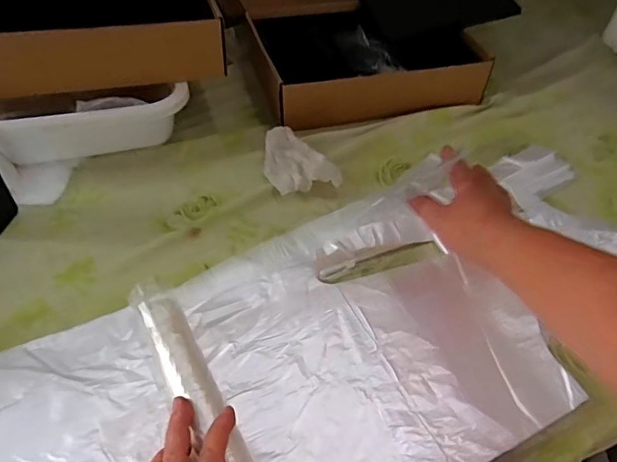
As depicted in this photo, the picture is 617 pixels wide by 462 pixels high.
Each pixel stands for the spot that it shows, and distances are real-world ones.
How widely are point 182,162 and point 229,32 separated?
411mm

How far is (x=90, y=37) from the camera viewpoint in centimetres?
73.6

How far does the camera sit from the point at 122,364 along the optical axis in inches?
18.19

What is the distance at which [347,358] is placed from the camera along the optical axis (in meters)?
0.475

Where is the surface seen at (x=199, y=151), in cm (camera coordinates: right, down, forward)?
(-16.1, -11.6, 72.5)

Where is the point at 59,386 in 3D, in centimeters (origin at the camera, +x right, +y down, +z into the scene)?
(-23.2, 14.5, 44.2)

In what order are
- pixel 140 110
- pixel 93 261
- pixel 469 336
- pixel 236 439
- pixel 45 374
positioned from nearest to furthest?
pixel 236 439
pixel 45 374
pixel 469 336
pixel 93 261
pixel 140 110

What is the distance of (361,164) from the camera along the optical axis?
726 millimetres

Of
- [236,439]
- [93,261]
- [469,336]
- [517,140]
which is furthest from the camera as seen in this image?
[517,140]

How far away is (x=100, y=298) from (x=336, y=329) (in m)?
0.264

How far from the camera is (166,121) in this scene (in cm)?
70.7

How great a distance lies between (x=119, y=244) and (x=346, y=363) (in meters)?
0.316

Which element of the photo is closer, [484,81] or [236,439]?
[236,439]

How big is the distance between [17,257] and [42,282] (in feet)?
0.186

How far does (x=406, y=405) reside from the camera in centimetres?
44.0

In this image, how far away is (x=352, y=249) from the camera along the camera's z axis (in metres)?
0.582

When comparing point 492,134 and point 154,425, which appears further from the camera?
point 492,134

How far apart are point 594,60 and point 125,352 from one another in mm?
991

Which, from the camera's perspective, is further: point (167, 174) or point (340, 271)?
point (167, 174)

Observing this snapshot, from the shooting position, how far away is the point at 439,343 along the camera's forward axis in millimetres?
490

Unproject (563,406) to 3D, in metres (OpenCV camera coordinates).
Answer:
(0.240, 0.166, 0.440)

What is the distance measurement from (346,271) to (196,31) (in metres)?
0.526

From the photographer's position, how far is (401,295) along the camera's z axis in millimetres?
532
